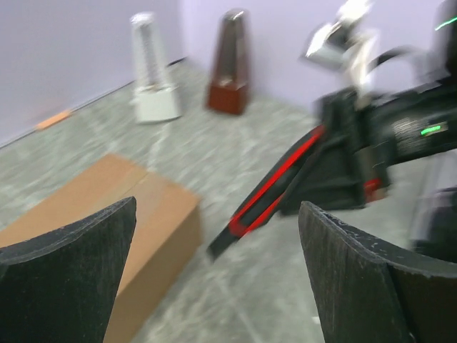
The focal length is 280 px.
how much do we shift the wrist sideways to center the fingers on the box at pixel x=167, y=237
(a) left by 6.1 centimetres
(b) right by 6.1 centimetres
a
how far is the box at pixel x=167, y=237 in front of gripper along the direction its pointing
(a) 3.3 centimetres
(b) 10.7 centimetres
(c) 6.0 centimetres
c
